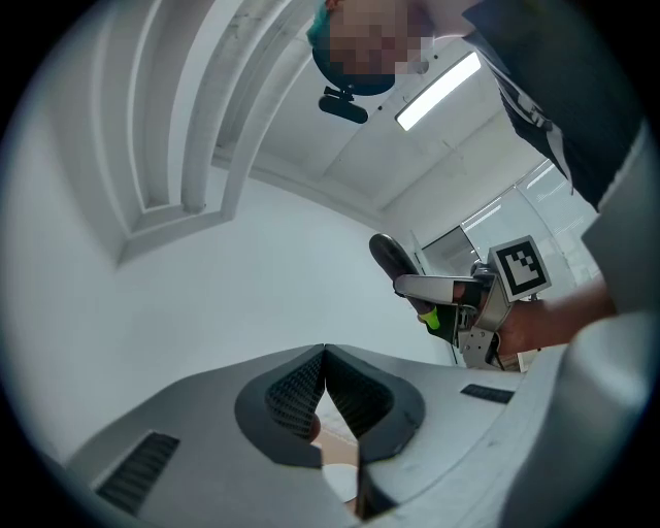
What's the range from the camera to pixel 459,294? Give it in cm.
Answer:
14 centimetres
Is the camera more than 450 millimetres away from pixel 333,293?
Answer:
yes
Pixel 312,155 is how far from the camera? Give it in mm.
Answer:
1797 millimetres
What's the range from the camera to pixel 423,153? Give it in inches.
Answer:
79 inches
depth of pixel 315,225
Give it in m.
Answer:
1.33 metres
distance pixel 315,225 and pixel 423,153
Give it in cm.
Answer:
233 centimetres
